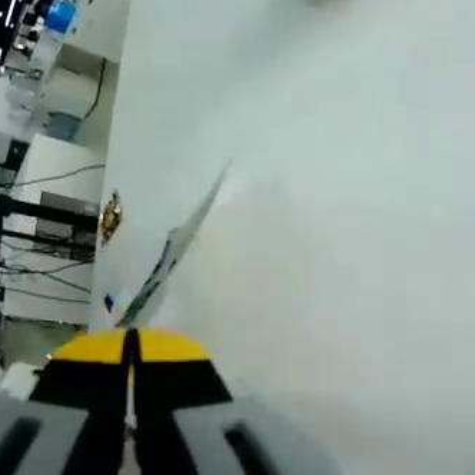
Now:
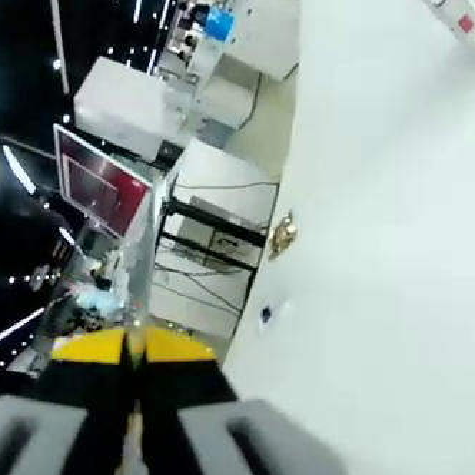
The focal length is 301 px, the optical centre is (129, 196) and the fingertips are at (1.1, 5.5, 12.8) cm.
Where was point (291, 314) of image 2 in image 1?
[130, 295]
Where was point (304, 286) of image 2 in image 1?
[139, 264]
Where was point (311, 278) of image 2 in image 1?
[141, 257]
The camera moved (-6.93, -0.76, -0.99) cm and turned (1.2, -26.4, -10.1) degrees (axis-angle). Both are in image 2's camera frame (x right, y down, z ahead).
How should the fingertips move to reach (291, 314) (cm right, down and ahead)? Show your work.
Same point in image 1: (130, 295)
Lens distortion: too large to triangulate
Estimated depth ~ 30.2 cm
Right of the camera ~ 19.3 cm
Down from the camera ~ 14.1 cm
Offset = (right, down, depth) - fingertips = (19.3, 14.1, 30.2) - (1.1, 5.5, 12.8) = (18.2, 8.6, 17.4) cm
Would closing now pinch that exact spot? no
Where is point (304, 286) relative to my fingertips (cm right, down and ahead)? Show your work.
Same point in image 1: (139, 264)
Lens distortion: too large to triangulate
Estimated depth ~ 30.3 cm
Right of the camera ~ 20.8 cm
Down from the camera ~ 10.8 cm
Offset = (right, down, depth) - fingertips = (20.8, 10.8, 30.3) - (1.1, 5.5, 12.8) = (19.7, 5.3, 17.5) cm
Would closing now pinch that exact spot? no
